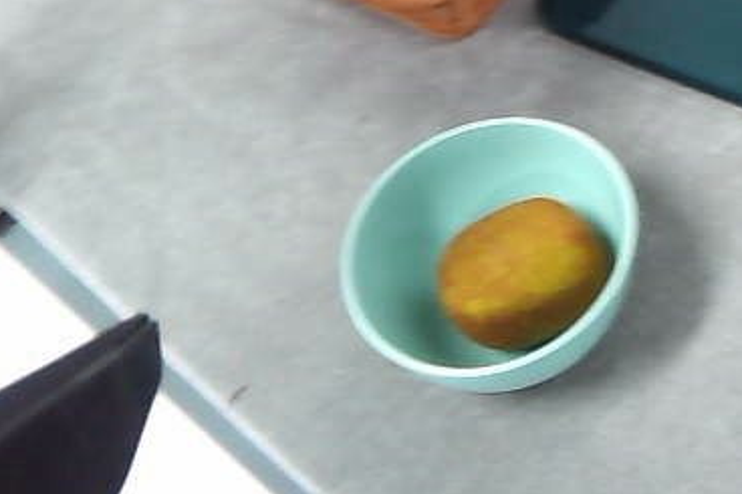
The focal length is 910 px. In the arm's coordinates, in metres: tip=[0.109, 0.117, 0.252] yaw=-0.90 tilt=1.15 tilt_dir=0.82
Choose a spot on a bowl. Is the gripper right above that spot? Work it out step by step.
Bowl: pixel (420, 249)
Where the gripper would land: below the image
Error right in the image ≈ -0.100 m
Error up in the image ≈ 0.172 m
Image right, in the arm's axes = (cos(yaw), sin(yaw)) = (cos(-0.90), sin(-0.90)) = (0.622, -0.783)
Image up, in the arm's axes = (-sin(yaw), cos(yaw)) = (0.783, 0.622)
Move = error right * image right + error up * image up = -0.100 * (0.622, -0.783) + 0.172 * (0.783, 0.622) = (0.072, 0.185) m
Target = tip + move = (0.109, 0.117) + (0.072, 0.185) = (0.181, 0.302) m
Length of the move = sqrt(0.072^2 + 0.185^2) = 0.199 m
Lined up (within 0.02 m)? 0.199 >= 0.02, so no
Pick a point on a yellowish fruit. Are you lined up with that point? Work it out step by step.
Yellowish fruit: pixel (523, 273)
Where the gripper would land: below the image
Error right in the image ≈ -0.048 m
Error up in the image ≈ 0.140 m
Image right, in the arm's axes = (cos(yaw), sin(yaw)) = (cos(-0.90), sin(-0.90)) = (0.622, -0.783)
Image up, in the arm's axes = (-sin(yaw), cos(yaw)) = (0.783, 0.622)
Move = error right * image right + error up * image up = -0.048 * (0.622, -0.783) + 0.140 * (0.783, 0.622) = (0.080, 0.125) m
Target = tip + move = (0.109, 0.117) + (0.080, 0.125) = (0.189, 0.242) m
Length of the move = sqrt(0.080^2 + 0.125^2) = 0.148 m
Lined up (within 0.02 m)? 0.148 >= 0.02, so no
